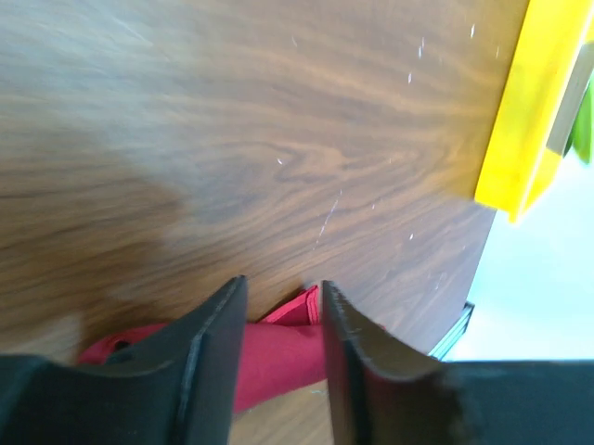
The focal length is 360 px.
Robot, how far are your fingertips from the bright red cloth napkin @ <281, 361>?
0.076m
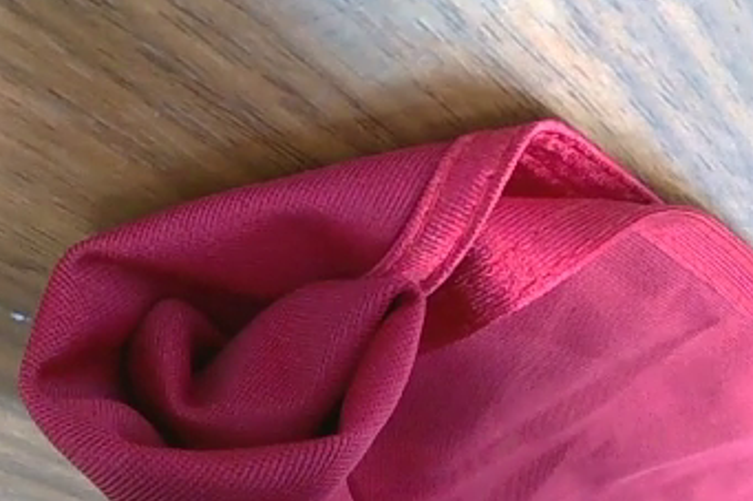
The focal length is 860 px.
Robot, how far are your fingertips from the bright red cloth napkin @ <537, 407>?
0.062m
